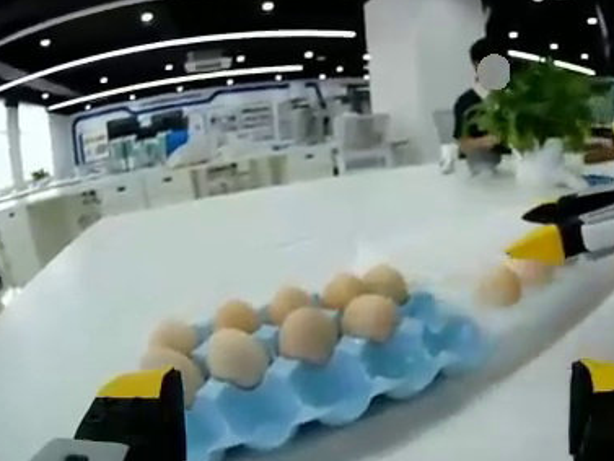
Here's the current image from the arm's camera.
The blue egg tray at x=324, y=380 appears at a camera distance of 0.2 m.
The potted plant at x=544, y=111 appears at a camera distance of 0.6 m.
The point at x=152, y=140 appears at a camera distance of 5.1 m.
The point at x=264, y=59 appears at a camera distance of 5.6 m.
The point at x=329, y=171 appears at a camera distance of 2.9 m.
